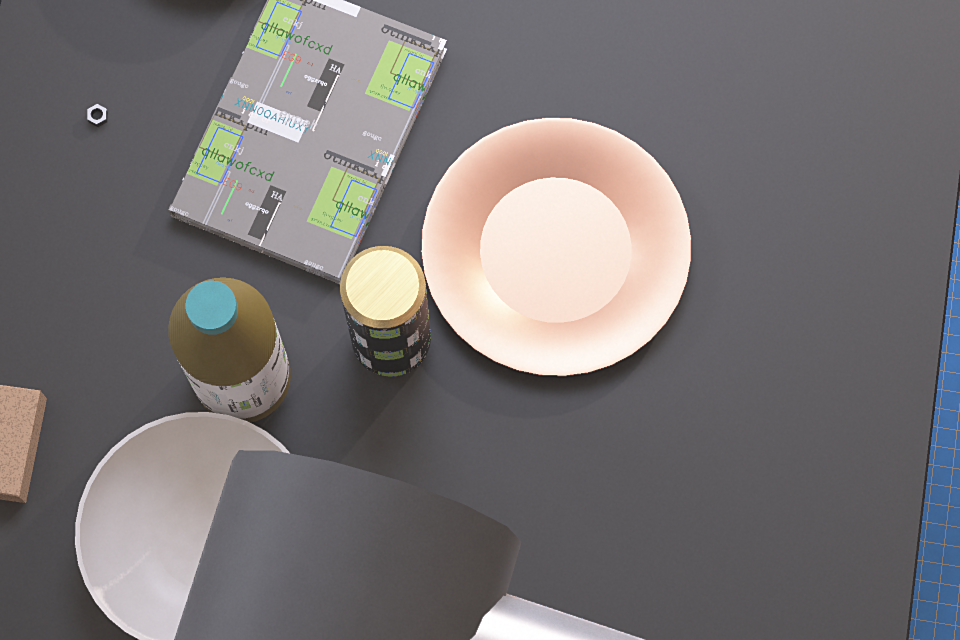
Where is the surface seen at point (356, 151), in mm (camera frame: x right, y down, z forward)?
(-84, -115, 1564)

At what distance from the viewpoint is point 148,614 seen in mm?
1481

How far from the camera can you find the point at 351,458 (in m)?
1.526

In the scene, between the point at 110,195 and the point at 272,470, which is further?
the point at 110,195

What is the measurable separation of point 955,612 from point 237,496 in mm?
1535

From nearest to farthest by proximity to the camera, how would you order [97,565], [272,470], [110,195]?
[272,470]
[97,565]
[110,195]

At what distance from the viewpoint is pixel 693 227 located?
1.566 meters

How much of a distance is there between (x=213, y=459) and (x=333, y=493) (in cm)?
74.9

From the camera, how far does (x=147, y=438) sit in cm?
149.4

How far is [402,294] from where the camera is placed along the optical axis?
1416 millimetres

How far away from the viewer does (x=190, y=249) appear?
1564 mm

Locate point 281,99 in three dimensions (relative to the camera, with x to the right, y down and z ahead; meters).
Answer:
(-0.136, -0.151, 1.574)

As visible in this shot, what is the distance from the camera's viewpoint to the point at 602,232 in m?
1.561

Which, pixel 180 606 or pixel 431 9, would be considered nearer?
pixel 180 606

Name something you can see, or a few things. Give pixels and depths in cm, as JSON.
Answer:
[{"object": "can", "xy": [386, 310], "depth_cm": 141.3}, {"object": "bottle", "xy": [230, 348], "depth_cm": 139.4}]

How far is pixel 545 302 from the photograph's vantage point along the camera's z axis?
5.081ft

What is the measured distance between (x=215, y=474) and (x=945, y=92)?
1.855 ft

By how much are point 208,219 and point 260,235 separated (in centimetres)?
3.7
